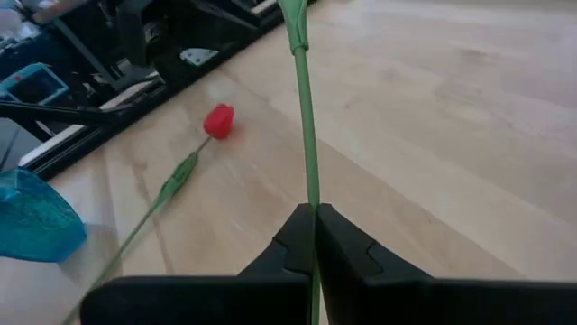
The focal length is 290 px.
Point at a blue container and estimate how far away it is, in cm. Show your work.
Location: (27, 217)
Edges: (43, 181), (43, 262)
Size in the image = 262 - 181 = 81 px
Actual size ~ 8.6 cm
Depth = focal length * actual size / size in the image = 290 * 8.6 / 81 = 30.8 cm
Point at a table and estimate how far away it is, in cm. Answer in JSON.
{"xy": [261, 162], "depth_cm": 31.4}
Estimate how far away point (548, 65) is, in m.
0.259
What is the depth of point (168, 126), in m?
0.453
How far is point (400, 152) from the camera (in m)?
0.256
